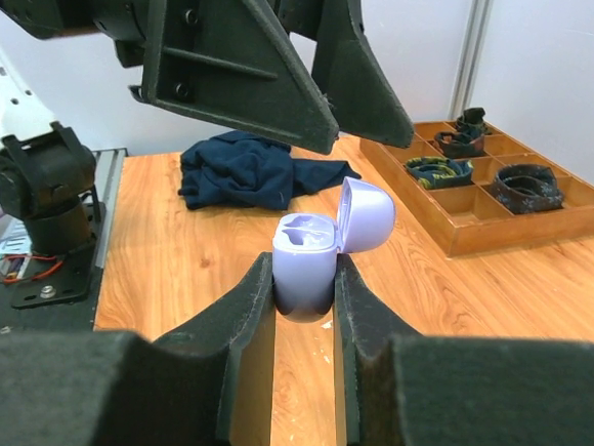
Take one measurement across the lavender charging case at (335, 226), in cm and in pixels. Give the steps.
Physical span ≈ 4.6 cm
Edge pixels: (275, 301), (370, 184)
Apparent span = sqrt((370 - 275)^2 + (301 - 184)^2) = 151 px
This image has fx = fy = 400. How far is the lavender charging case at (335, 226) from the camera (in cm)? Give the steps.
Distance = focal length * physical span / apparent span = 400 * 4.6 / 151 = 12.2 cm
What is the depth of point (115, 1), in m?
0.230
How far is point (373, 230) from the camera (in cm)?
12.1
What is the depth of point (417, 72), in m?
0.860
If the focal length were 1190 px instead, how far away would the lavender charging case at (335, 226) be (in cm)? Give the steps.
Distance = focal length * physical span / apparent span = 1190 * 4.6 / 151 = 36.3 cm
